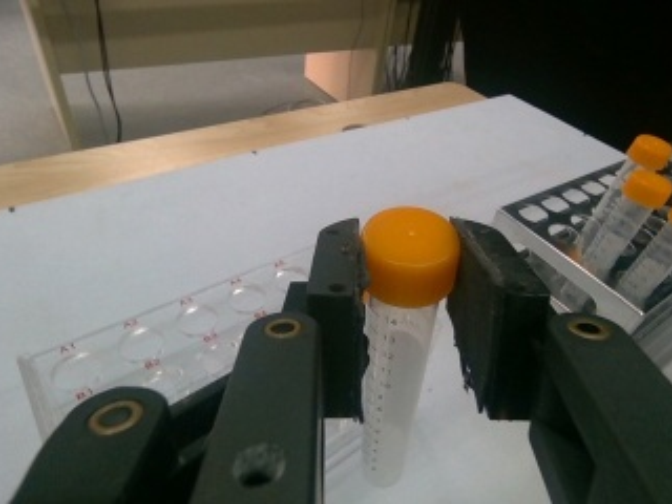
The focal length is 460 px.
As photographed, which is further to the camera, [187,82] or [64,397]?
[187,82]

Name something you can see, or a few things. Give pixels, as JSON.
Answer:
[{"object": "clear plastic rack", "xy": [124, 351]}, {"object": "clear tube", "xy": [397, 347]}]

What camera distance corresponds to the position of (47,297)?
0.291 metres

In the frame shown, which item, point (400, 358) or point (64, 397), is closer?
point (400, 358)

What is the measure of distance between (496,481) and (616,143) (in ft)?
3.710

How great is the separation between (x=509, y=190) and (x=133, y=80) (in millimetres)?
2127

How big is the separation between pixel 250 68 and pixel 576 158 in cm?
217.0

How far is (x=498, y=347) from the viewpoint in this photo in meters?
0.079

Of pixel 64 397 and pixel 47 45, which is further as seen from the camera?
pixel 47 45

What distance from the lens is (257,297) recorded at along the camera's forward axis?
214 mm

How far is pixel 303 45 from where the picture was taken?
1636 mm

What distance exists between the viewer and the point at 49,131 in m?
1.764

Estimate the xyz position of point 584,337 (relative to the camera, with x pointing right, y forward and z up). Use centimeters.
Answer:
(3.8, 6.8, -1.3)

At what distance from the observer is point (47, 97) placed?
196.1 centimetres

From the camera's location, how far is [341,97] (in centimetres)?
209.6

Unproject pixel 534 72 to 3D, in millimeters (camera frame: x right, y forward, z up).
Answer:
(559, 1251, 505)

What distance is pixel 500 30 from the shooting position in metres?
1.315

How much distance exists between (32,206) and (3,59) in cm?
243.9
